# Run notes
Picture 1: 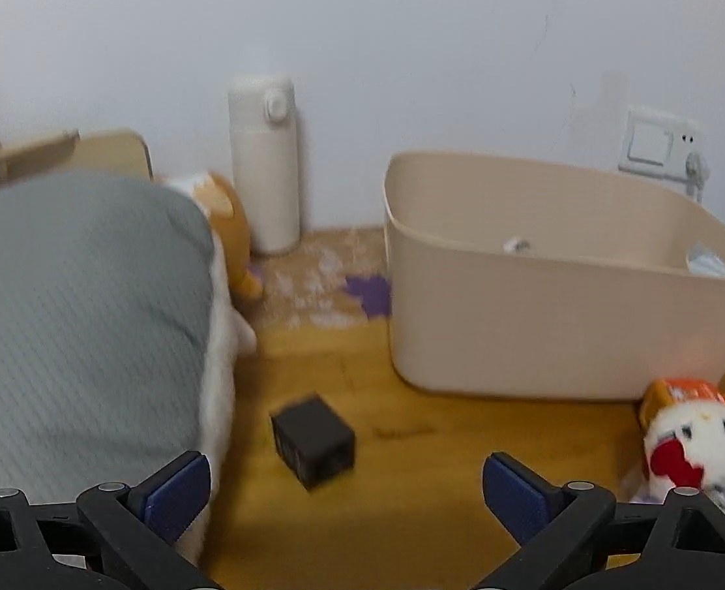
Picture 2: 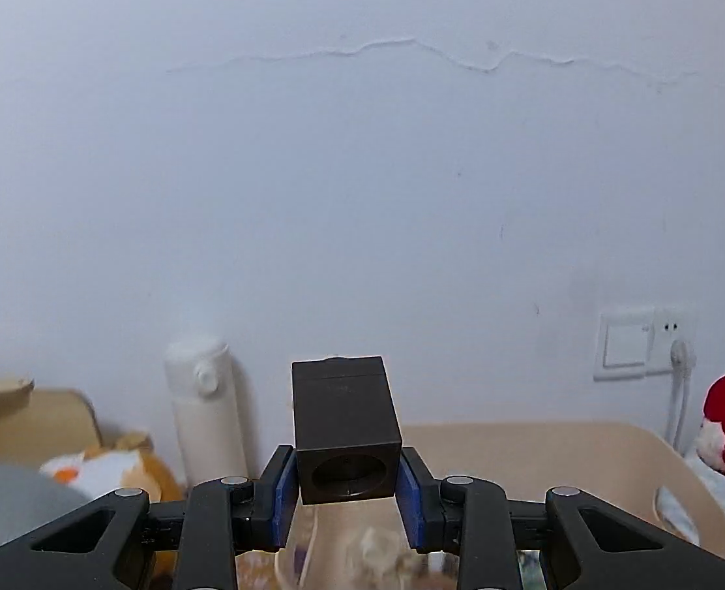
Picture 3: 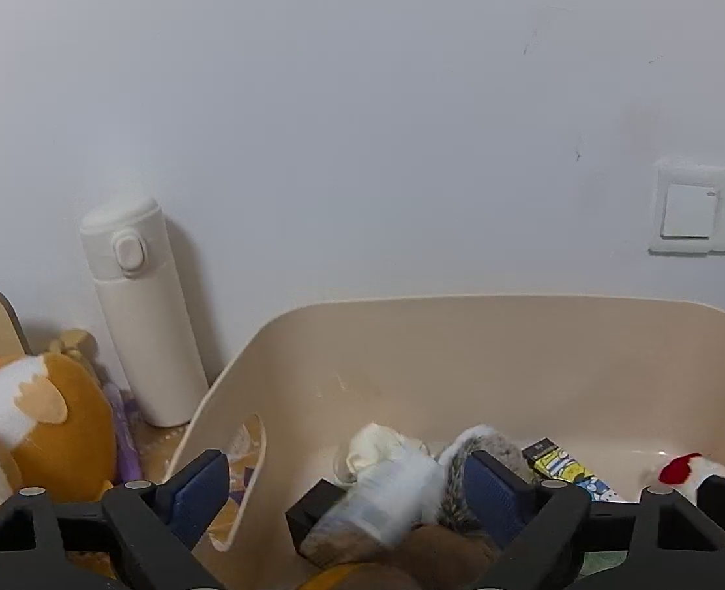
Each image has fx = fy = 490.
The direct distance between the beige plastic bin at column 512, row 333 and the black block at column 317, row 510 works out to six inches.
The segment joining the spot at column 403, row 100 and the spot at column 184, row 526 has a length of thirteen inches.
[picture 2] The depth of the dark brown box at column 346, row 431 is five inches.
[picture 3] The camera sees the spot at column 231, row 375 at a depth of nine inches.
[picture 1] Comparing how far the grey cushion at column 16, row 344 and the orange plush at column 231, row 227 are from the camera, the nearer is the grey cushion.
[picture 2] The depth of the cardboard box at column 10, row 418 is sixteen inches.
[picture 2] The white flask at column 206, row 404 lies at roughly seventeen inches from the camera.
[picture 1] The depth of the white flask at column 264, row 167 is eighteen inches.
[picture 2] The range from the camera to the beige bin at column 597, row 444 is fifteen inches.
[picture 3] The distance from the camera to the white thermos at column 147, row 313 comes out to thirteen inches.
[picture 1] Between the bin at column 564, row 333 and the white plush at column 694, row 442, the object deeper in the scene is the bin.
